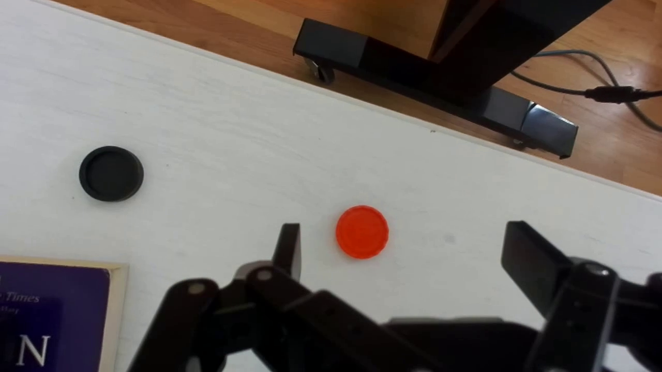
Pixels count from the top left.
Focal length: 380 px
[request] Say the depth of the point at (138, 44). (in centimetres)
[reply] 22.7 centimetres.
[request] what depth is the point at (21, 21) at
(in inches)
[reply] 8.7 inches.
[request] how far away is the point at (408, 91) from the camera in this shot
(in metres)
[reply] 0.776 metres.
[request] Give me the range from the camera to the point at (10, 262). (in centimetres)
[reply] 18.1 centimetres.
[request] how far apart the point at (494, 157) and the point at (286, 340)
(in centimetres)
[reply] 19.8 centimetres.
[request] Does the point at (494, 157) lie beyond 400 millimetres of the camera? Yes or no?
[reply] No.
